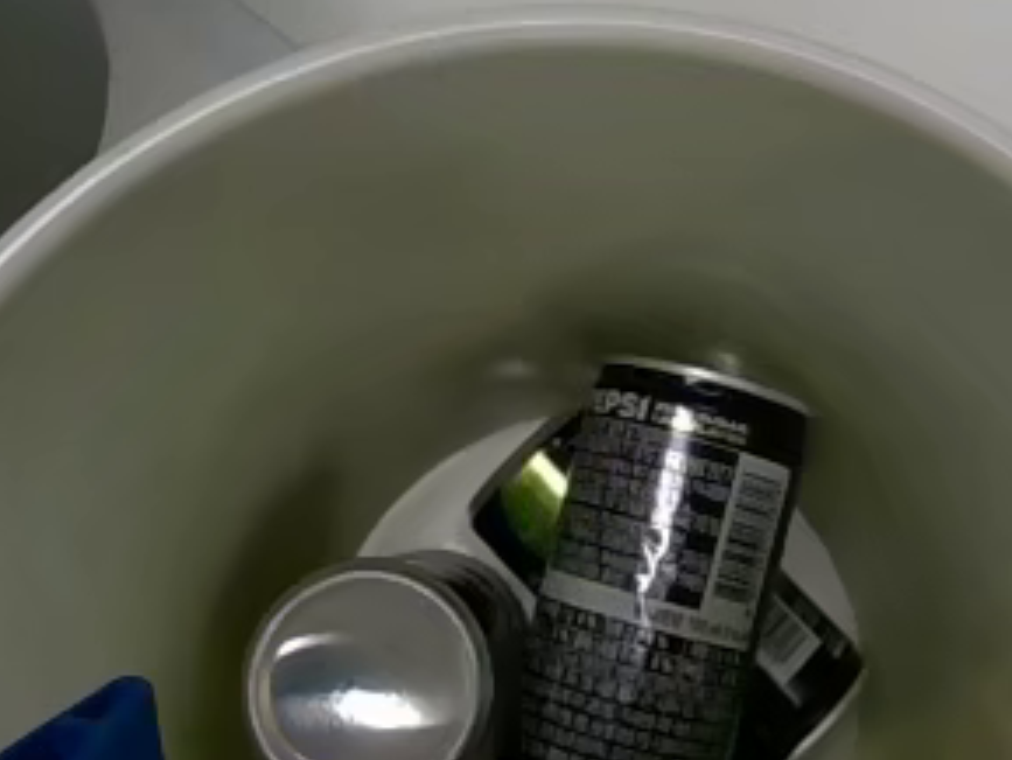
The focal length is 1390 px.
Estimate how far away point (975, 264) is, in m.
0.22
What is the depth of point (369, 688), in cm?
28.8
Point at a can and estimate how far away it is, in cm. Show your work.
Pixel: (639, 649)
Edge pixels: (543, 582), (754, 633)
Span in pixels = √((754 − 543)² + (633 − 582)²) = 217 px
Actual span ≈ 4.8 cm
Distance = focal length × actual span / span in pixels = 1390 × 4.8 / 217 = 30.7 cm
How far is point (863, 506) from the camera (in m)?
0.35
